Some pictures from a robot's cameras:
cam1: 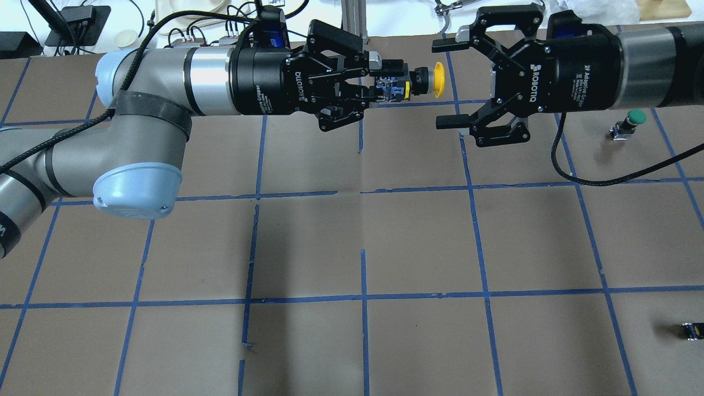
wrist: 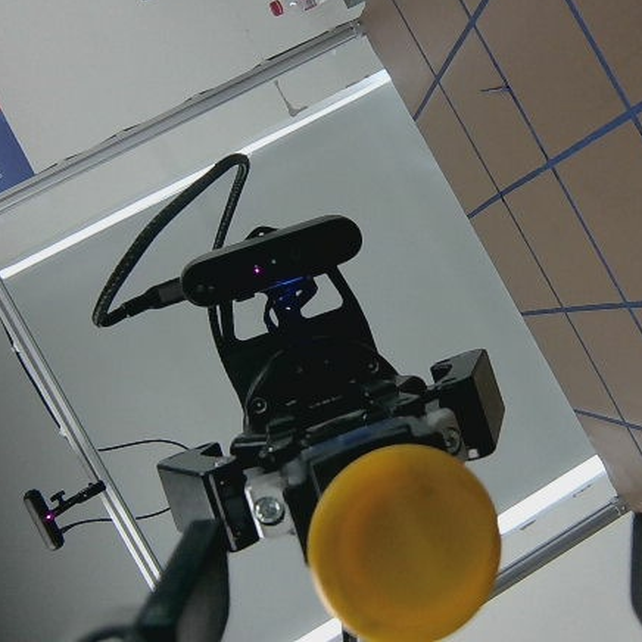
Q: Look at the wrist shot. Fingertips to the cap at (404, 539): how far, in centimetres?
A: 1.1 cm, roughly.
